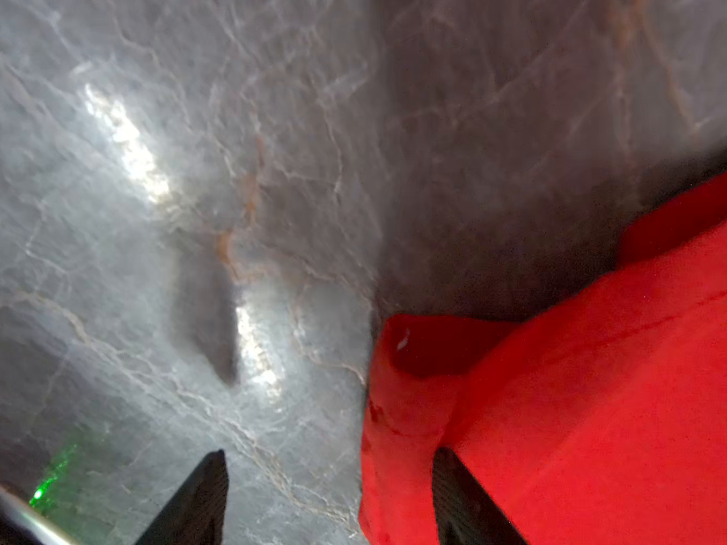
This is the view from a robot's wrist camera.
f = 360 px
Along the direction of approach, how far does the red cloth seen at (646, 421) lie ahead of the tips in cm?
roughly 2.0 cm
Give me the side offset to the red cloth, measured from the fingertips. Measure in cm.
10.3 cm right
